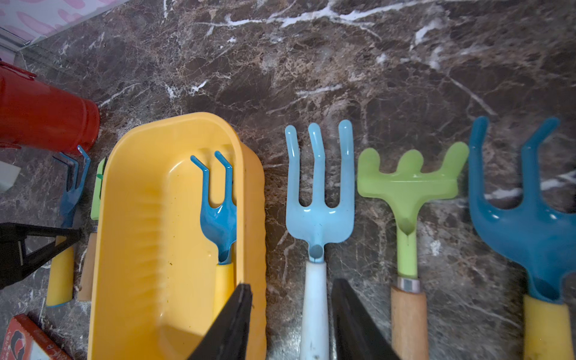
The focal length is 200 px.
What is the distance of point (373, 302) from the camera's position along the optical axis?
0.560 feet

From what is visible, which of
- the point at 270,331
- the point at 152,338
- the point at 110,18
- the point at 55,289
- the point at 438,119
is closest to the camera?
the point at 438,119

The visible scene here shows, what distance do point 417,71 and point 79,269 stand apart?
1.650 ft

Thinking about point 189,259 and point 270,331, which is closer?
point 270,331

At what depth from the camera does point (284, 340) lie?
0.193 metres

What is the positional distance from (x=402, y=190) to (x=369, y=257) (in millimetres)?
60

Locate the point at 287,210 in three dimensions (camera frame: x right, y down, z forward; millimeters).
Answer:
(2, 27, 198)

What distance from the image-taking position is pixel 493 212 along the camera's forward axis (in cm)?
14.7

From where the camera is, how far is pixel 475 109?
16.2 cm

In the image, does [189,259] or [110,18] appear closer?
[189,259]

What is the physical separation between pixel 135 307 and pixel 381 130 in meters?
0.294

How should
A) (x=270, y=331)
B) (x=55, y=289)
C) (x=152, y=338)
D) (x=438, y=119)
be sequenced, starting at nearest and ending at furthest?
(x=438, y=119), (x=270, y=331), (x=152, y=338), (x=55, y=289)

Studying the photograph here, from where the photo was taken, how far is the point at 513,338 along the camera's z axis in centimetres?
14.0

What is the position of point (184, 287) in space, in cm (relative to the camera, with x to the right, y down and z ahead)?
(-11.5, 11.4, 23.0)

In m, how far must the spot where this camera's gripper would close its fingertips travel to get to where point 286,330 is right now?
0.128

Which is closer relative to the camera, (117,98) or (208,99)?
(208,99)

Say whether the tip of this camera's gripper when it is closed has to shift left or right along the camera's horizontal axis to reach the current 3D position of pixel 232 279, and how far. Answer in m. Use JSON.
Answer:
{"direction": "left", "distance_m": 0.051}

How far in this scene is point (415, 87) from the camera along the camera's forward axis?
178 mm

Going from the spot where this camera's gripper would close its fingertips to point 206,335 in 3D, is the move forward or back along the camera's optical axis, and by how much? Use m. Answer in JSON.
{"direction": "back", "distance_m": 0.028}

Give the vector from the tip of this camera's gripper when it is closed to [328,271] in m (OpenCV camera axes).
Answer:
(0.039, 0.027, 0.090)

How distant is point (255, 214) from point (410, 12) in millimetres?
224

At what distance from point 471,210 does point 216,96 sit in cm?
27.5

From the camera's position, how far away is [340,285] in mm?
90

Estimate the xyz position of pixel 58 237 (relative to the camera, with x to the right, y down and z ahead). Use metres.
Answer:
(-0.315, 0.073, 0.280)

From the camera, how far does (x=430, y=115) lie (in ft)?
0.564

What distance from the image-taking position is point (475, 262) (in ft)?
0.496

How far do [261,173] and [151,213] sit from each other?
0.141 meters
